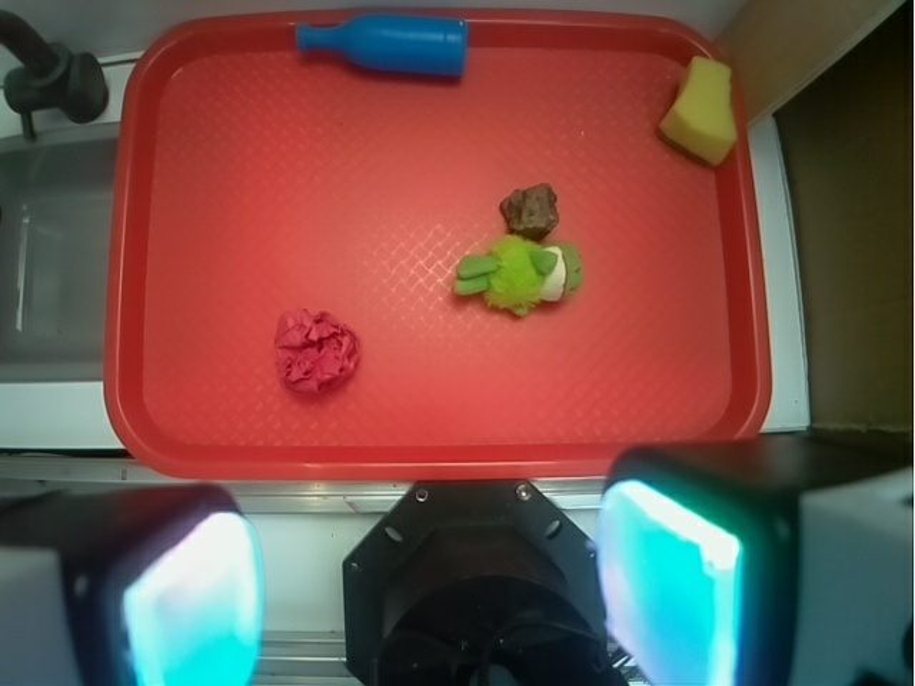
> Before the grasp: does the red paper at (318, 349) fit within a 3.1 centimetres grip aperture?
no
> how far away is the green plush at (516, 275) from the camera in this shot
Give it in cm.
26.2 centimetres
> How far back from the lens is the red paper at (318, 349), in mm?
268 millimetres
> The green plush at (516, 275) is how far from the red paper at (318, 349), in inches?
4.7 inches
